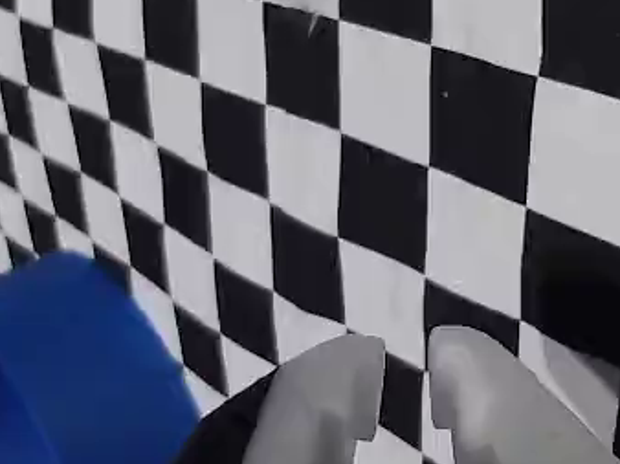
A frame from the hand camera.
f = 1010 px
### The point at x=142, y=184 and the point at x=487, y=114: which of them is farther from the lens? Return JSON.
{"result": "point at x=142, y=184"}

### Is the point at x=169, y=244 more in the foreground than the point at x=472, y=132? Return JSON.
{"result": false}

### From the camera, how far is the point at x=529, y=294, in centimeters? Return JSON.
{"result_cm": 15.2}

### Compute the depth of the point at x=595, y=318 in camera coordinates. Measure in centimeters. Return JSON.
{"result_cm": 14.4}

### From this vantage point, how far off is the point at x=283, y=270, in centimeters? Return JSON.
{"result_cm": 19.9}

